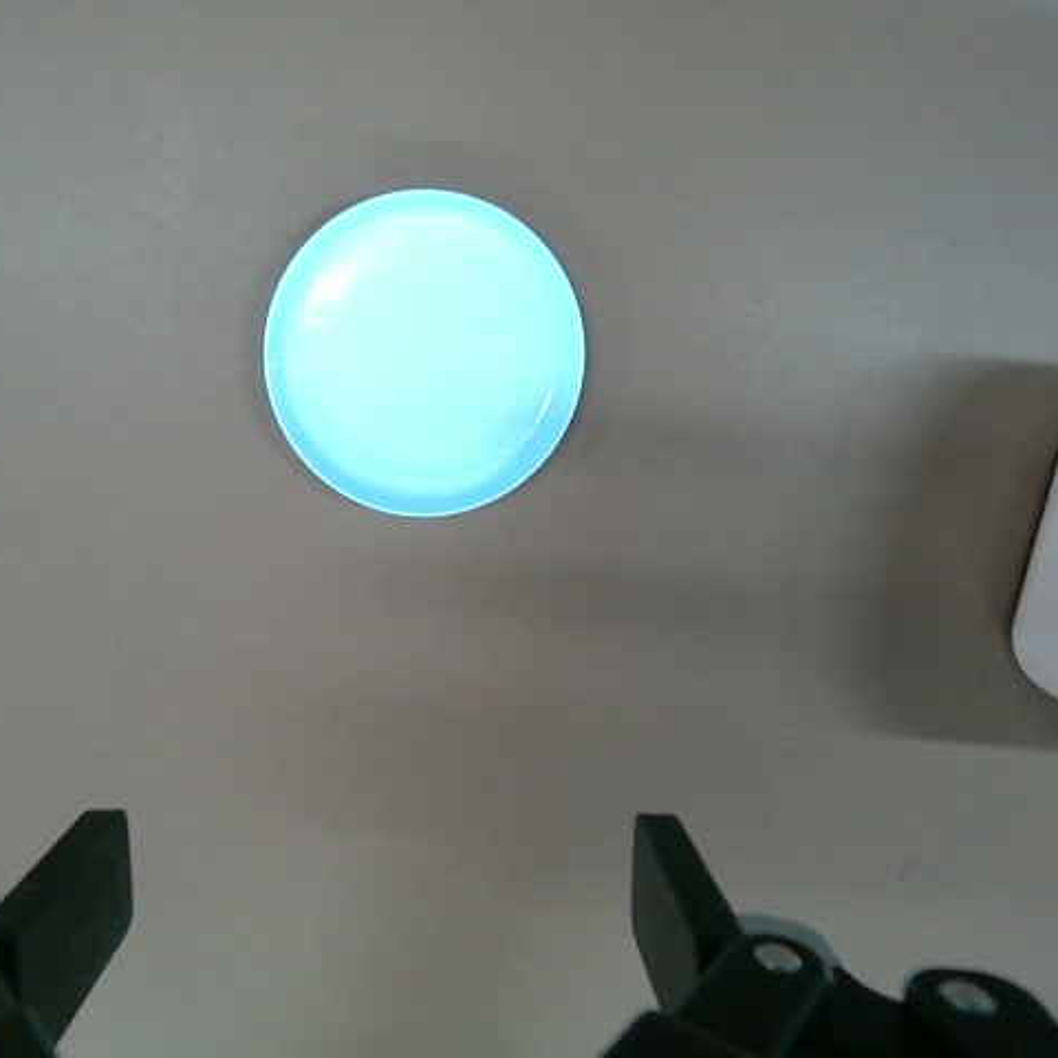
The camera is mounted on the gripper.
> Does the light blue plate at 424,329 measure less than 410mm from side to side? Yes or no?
Yes
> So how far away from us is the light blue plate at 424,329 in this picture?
Measured from the camera, the light blue plate at 424,329 is 501mm away.
